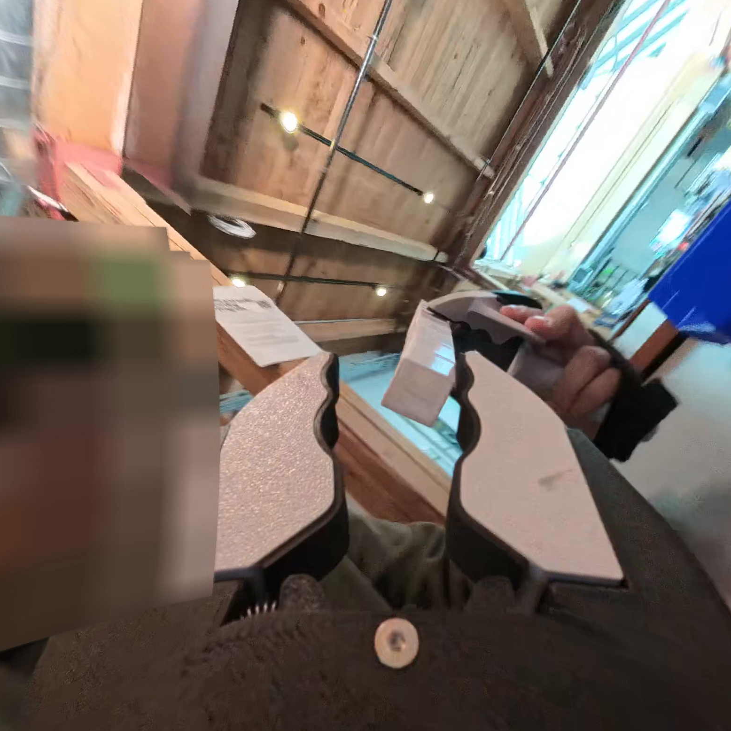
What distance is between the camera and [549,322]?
0.216m

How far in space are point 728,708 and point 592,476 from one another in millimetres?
38

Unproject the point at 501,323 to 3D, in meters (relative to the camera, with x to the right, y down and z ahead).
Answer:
(0.082, -0.024, 0.222)

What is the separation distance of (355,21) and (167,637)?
12.242 ft

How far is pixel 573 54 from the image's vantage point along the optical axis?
4347 millimetres

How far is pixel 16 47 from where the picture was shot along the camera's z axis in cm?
129.8

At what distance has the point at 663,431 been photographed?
15.19 inches

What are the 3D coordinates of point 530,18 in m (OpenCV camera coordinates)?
(1.614, -3.349, 3.680)

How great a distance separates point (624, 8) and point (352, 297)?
4.433 meters

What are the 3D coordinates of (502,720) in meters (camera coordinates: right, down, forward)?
(0.016, 0.041, 0.041)

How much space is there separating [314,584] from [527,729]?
33mm

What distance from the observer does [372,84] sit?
3233mm

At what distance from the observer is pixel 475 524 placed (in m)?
0.067

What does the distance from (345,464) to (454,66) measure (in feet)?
14.063

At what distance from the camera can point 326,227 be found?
3.500m

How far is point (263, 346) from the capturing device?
1.212 metres

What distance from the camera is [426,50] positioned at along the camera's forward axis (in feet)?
11.198

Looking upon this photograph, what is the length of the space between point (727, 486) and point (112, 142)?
2.332 metres
